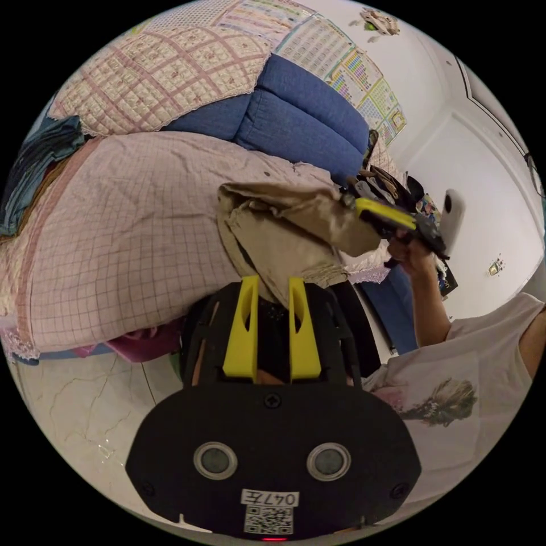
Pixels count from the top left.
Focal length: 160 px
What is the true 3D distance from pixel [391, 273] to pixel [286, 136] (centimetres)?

136.9

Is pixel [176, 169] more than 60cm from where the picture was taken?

no

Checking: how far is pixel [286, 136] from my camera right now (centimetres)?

70.3

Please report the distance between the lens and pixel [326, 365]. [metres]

0.063

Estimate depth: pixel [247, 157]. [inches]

24.5

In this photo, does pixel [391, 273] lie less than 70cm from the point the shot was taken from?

no

